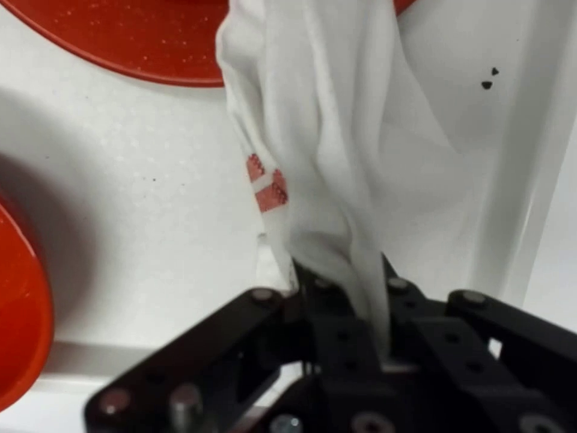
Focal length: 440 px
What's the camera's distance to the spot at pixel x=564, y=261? 0.278 metres
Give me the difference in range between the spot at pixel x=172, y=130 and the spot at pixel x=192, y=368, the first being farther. 0.139 metres
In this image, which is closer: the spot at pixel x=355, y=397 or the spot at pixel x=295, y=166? the spot at pixel x=355, y=397
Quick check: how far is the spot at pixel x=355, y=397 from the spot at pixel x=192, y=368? 0.034 metres
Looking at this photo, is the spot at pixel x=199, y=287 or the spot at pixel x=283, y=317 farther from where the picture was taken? the spot at pixel x=199, y=287
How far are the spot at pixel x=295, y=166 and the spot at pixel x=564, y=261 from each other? 0.216 metres
